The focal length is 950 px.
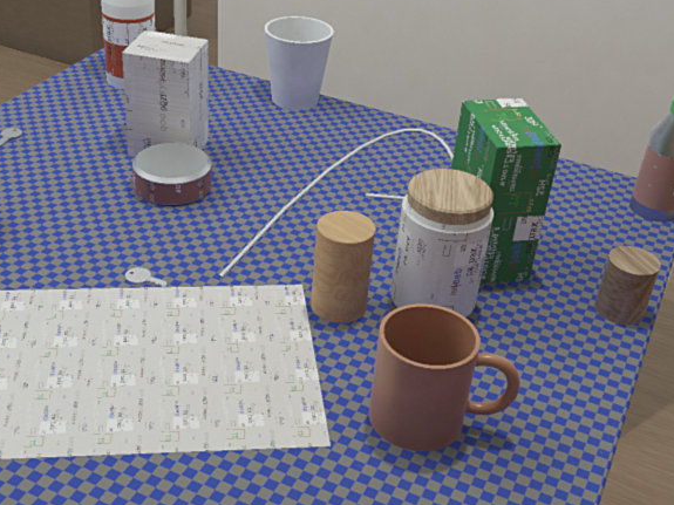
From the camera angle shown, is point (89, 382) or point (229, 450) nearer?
point (229, 450)

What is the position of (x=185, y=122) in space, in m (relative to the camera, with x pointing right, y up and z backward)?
(-0.168, 0.144, -1.051)

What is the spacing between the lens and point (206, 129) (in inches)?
44.18

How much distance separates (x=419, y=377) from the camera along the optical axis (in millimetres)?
706

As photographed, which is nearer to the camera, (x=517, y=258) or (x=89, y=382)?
(x=89, y=382)

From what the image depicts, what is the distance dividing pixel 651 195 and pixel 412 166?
0.266m

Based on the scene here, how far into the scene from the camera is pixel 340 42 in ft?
5.130

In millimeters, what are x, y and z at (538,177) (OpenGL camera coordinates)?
(184, 69, -879)

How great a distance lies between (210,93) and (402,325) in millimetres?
590

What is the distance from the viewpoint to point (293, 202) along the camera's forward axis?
1.032 metres

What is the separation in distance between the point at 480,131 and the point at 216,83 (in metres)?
0.495

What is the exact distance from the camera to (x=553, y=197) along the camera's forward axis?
1087 mm

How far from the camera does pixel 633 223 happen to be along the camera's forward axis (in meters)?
1.054

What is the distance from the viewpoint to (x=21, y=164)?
3.475 feet

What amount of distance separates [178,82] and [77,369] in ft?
1.212

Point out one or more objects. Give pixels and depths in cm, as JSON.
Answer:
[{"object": "can", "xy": [171, 173], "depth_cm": 99.8}, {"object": "bottle", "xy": [124, 18], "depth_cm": 117.9}, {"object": "cup", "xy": [297, 60], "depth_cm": 117.2}]

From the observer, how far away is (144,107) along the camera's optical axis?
1051mm
